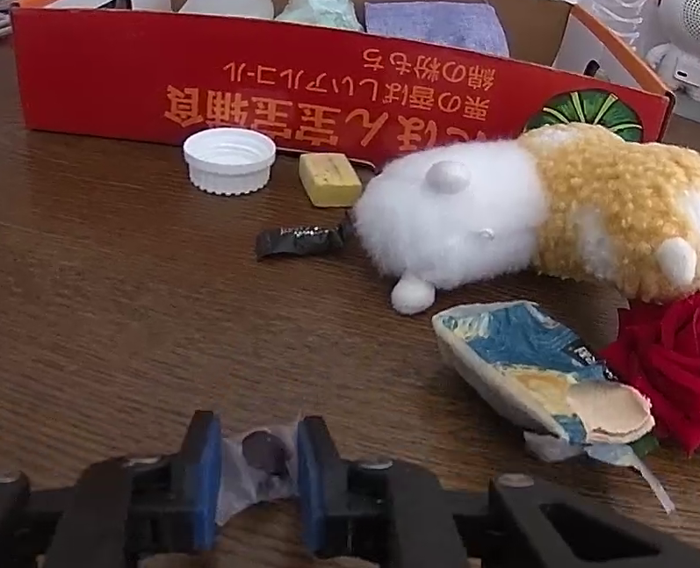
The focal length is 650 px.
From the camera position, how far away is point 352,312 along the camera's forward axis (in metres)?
0.23

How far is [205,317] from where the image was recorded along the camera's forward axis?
0.21 m

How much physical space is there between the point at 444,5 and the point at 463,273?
0.971 feet

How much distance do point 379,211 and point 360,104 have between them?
8.7 cm

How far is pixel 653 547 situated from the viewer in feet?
0.23

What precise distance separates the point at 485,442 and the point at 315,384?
5.4 cm

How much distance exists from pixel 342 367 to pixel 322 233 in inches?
2.53

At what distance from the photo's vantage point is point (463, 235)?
0.713ft

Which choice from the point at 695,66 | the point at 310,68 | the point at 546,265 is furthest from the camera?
the point at 695,66

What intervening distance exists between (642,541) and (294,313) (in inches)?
6.31

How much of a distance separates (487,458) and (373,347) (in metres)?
0.05

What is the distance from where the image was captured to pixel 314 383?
0.20 m

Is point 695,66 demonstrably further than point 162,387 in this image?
Yes

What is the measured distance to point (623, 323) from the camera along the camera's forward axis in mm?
218

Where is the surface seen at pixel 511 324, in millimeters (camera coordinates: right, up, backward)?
(52, -13, -206)

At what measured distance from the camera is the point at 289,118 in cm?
29.6

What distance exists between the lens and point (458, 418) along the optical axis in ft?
0.63

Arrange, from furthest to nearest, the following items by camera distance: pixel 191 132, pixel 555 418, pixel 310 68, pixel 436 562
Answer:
pixel 191 132 → pixel 310 68 → pixel 555 418 → pixel 436 562

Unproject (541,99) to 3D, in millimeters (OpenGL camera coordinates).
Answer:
(87, 81, -274)

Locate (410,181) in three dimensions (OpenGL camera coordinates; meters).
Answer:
(0.021, 0.034, -0.217)

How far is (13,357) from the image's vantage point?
18.3 centimetres
